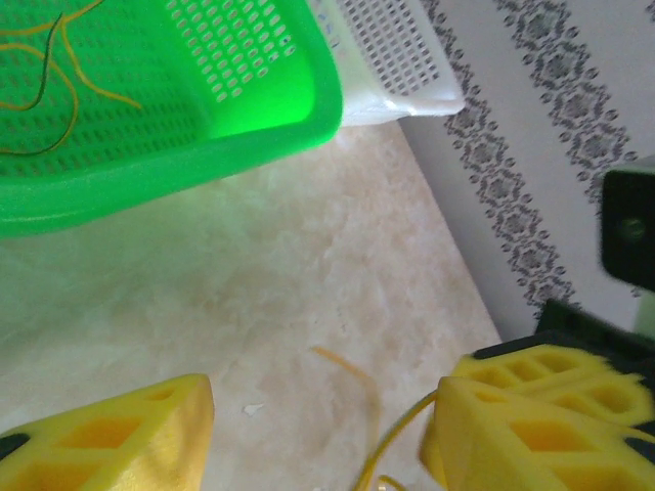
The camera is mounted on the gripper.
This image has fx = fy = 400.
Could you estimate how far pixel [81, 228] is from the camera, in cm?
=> 20.4 centimeters
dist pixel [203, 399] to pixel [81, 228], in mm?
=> 157 millimeters
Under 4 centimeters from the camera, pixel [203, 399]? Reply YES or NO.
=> NO
